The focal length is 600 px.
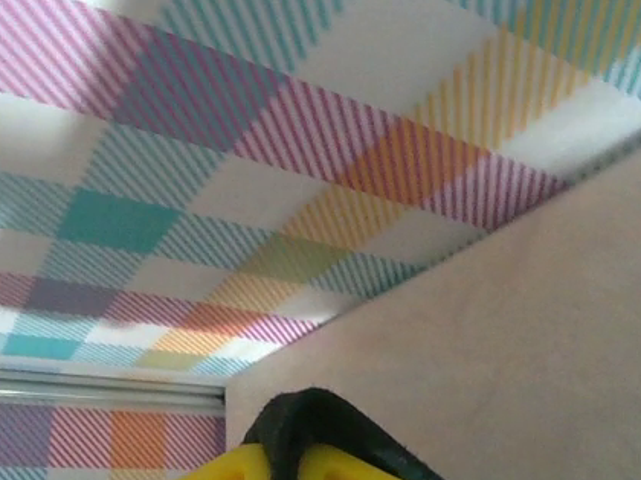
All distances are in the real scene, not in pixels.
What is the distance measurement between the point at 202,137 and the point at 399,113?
0.135 meters

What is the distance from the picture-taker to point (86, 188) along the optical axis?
0.449 metres

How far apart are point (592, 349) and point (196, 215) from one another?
32.1 centimetres

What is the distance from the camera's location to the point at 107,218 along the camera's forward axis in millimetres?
491

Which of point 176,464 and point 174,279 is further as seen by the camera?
point 176,464

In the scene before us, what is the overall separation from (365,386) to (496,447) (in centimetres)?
18.2

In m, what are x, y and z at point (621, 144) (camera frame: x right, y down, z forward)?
(0.223, -0.071, 0.463)

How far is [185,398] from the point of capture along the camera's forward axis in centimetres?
95.2

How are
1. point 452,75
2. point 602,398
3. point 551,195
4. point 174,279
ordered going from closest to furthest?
point 452,75, point 602,398, point 551,195, point 174,279

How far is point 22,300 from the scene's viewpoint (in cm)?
61.8

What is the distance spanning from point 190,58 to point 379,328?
389 mm

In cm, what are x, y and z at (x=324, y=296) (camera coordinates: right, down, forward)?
(0.3, 6.4, 67.6)

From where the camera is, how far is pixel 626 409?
0.415m

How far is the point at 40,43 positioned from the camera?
323 millimetres

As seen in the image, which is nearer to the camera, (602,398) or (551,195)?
(602,398)

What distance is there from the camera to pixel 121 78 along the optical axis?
354 mm

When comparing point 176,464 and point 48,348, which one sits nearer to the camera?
point 48,348

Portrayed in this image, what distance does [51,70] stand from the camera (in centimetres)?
34.2

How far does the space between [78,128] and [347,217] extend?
0.234m

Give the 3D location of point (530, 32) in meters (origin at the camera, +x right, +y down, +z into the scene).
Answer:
(0.121, -0.120, 0.358)

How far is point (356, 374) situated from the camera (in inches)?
26.26

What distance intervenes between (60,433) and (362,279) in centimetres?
52.9

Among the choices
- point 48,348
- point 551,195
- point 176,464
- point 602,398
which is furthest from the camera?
point 176,464
